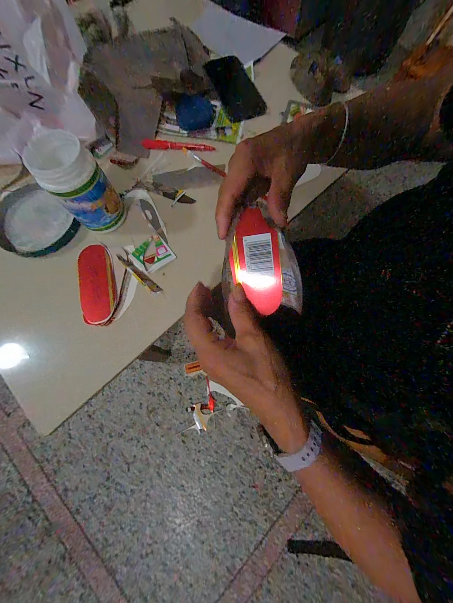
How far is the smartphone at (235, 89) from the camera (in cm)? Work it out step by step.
Edge pixels: (220, 57), (251, 119)
Actual size parallel to the image plane ≈ 14.0 cm
Apparent size = √((251 − 220)² + (119 − 57)²) = 69 px
Focal length ≈ 220 px
Distance from the camera = focal length × actual size ÷ apparent size = 220 × 14.0 ÷ 69 = 44.6 cm
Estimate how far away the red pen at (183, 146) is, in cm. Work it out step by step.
Edge pixels: (141, 144), (214, 147)
Actual size parallel to the image plane ≈ 13.4 cm
Apparent size = √((214 − 141)² + (147 − 144)²) = 73 px
Distance from the camera = focal length × actual size ÷ apparent size = 220 × 13.4 ÷ 73 = 40.4 cm
